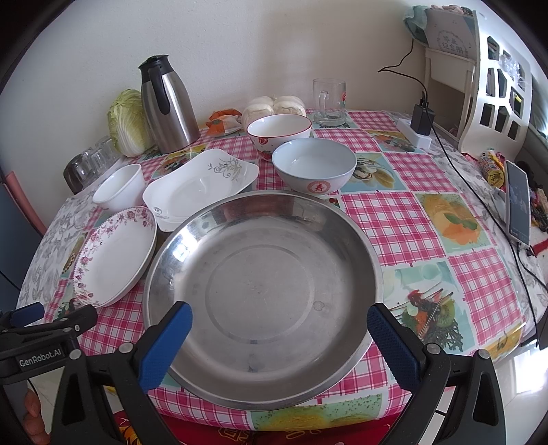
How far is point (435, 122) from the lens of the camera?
0.52m

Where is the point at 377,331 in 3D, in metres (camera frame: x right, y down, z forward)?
(0.049, 0.044, 0.088)

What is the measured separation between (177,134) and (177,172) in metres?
0.19

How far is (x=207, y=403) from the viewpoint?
14.0 centimetres

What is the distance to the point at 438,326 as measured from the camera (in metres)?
0.16

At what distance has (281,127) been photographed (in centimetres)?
37.5

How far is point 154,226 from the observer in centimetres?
25.2

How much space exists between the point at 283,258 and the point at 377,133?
40.7 cm

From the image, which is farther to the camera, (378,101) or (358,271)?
(378,101)

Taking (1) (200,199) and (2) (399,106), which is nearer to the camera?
(1) (200,199)

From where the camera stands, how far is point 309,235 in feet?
0.80

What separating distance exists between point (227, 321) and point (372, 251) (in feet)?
0.51

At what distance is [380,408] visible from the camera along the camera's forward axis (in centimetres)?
12.2

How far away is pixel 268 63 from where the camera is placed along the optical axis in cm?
46.7

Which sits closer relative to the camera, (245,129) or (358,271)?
(358,271)

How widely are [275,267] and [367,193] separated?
0.583 feet

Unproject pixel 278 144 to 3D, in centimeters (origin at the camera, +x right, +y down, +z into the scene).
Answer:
(0.1, -15.4, 31.0)
